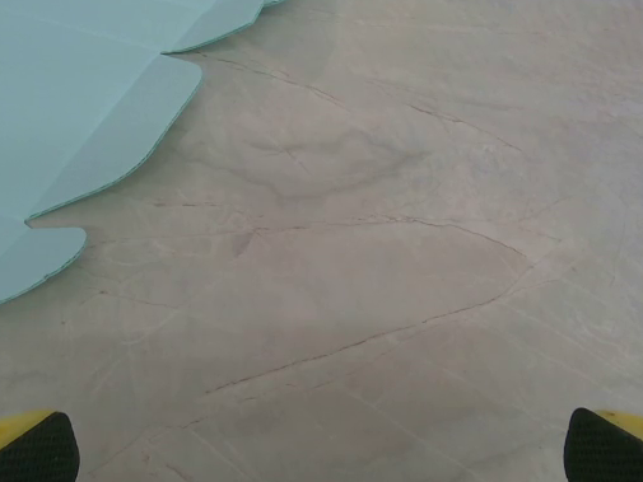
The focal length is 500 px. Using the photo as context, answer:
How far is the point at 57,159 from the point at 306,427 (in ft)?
0.45

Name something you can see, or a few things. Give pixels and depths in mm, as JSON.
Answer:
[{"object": "paper box", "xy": [32, 108], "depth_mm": 202}]

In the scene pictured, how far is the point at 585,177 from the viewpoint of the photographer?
8.09 inches

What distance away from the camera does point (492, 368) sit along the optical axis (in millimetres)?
153

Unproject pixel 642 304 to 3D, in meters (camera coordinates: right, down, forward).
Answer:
(0.111, 0.022, 0.171)

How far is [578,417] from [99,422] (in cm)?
11.8

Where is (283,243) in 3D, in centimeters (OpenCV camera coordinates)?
(-1.3, 0.1, 17.4)

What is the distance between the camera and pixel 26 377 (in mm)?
140

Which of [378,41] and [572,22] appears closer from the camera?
[378,41]

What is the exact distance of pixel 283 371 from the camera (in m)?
0.15

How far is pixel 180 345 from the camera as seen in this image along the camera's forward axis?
149 mm

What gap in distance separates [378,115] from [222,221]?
0.09m

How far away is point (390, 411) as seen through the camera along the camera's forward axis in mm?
143

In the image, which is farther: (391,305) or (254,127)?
(254,127)

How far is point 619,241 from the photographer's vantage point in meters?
0.19

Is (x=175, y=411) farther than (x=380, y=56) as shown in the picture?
No

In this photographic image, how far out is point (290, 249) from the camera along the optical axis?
17.3cm

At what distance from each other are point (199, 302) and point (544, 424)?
11.0 centimetres
